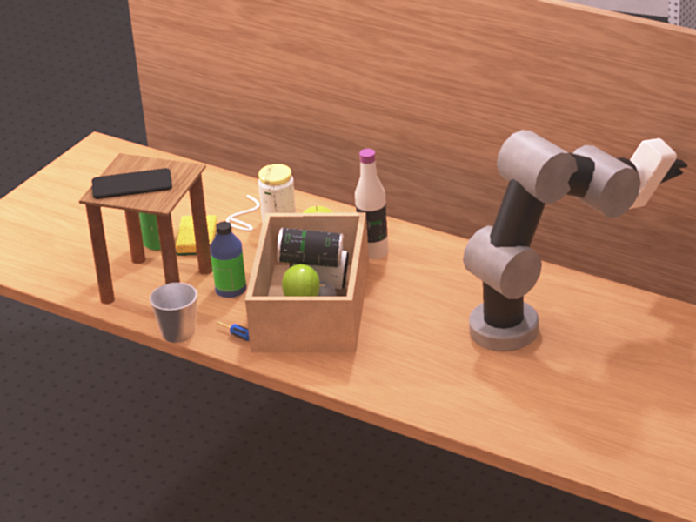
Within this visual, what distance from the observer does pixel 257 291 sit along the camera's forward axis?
3870 millimetres

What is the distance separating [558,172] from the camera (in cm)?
368.2

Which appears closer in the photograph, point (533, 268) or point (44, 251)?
point (533, 268)

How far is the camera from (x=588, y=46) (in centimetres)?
396.6

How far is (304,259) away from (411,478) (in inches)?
32.69

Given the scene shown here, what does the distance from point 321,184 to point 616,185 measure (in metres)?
1.01

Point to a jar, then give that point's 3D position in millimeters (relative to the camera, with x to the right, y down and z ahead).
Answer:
(277, 190), at (-144, -144, 4151)

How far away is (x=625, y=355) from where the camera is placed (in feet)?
12.40

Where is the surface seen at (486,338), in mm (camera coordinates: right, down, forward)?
(258, 145, 3807)

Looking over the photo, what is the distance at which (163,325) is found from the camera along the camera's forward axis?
12.742ft

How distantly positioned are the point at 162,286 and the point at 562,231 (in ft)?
2.86

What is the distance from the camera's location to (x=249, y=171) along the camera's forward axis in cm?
466.9

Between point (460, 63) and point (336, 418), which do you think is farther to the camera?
point (336, 418)

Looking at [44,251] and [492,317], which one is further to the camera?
[44,251]

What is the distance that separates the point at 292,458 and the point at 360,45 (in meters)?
0.97

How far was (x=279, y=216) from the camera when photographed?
4.03 m

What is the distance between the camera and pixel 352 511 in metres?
4.46

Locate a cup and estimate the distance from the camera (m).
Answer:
[175, 311], 3.848 m

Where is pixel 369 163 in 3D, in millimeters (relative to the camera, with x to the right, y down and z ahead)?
(42, -191, 3993)
